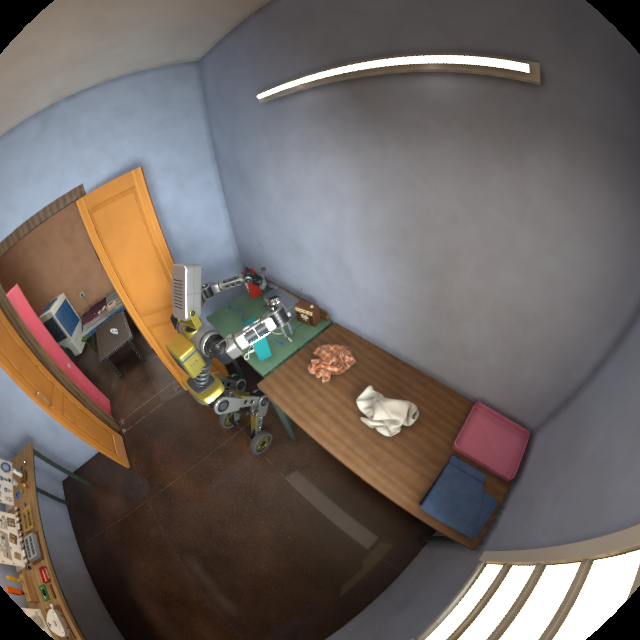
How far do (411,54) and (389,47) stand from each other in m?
0.112

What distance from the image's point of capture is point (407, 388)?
116.2 cm

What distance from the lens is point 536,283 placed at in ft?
1.943

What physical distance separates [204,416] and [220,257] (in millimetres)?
1413

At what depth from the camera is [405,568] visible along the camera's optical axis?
96.5 cm

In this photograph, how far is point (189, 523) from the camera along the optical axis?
1247 mm

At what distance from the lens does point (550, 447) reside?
58.2cm

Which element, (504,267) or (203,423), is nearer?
(504,267)

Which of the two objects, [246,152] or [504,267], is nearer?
[504,267]

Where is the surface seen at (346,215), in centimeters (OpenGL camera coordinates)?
(11.8, 46.5, -104.7)

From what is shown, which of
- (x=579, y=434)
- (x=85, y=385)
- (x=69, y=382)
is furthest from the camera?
(x=85, y=385)

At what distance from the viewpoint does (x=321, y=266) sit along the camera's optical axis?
1380mm

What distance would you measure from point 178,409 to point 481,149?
8.975 ft

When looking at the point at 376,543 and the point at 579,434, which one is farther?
the point at 376,543

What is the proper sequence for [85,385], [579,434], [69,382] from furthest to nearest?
[85,385]
[69,382]
[579,434]

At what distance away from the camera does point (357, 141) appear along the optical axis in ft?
2.562

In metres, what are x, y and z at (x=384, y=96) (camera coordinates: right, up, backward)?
(0.219, 0.758, -0.591)

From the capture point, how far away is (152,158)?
1190mm

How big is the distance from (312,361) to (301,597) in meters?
1.590

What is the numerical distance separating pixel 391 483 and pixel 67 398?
7.574 feet

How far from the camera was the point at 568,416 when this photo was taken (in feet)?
1.859

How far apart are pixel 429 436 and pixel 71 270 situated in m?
5.026

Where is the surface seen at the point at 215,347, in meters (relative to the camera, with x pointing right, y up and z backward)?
(-0.459, -0.121, -1.032)
